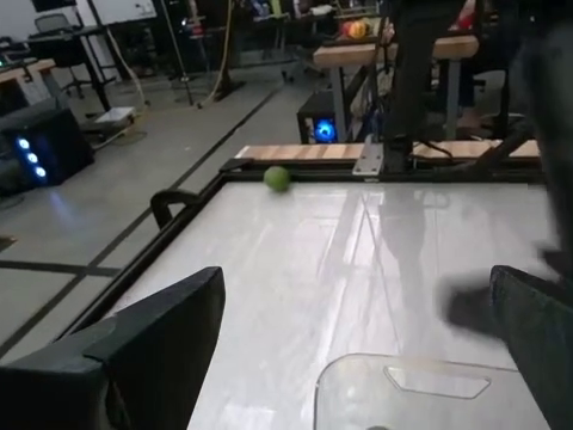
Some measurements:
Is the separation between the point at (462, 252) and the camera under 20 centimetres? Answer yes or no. No
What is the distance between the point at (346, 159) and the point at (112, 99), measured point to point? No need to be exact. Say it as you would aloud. Five hundred thirty-five centimetres
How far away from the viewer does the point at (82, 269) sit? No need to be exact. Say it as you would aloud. Two hundred twenty-eight centimetres
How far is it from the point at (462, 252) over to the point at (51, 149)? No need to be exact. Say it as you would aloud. Three hundred sixty-three centimetres
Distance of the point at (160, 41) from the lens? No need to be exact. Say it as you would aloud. Five hundred three centimetres
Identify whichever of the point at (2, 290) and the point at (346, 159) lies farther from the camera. The point at (2, 290)
